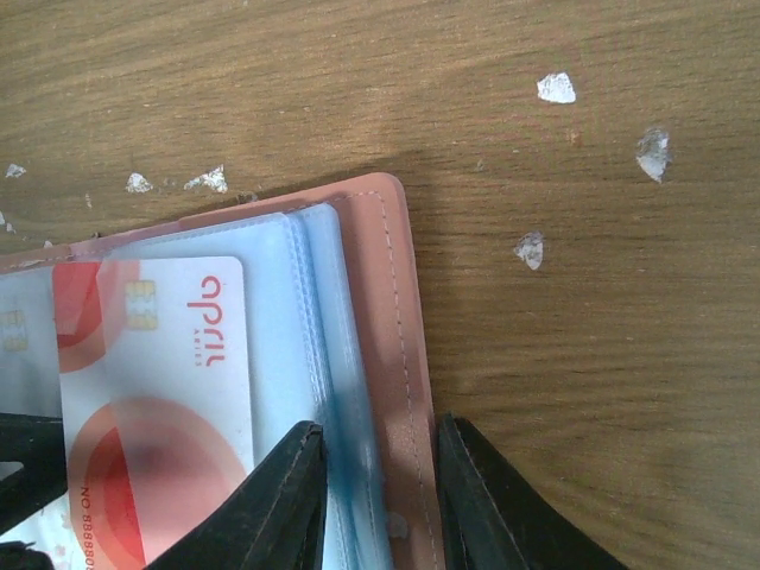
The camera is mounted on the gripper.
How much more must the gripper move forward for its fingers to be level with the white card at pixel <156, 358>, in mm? 14
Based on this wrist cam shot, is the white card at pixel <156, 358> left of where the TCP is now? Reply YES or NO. YES.
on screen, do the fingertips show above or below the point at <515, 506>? Above.
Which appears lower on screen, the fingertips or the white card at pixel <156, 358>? The fingertips.
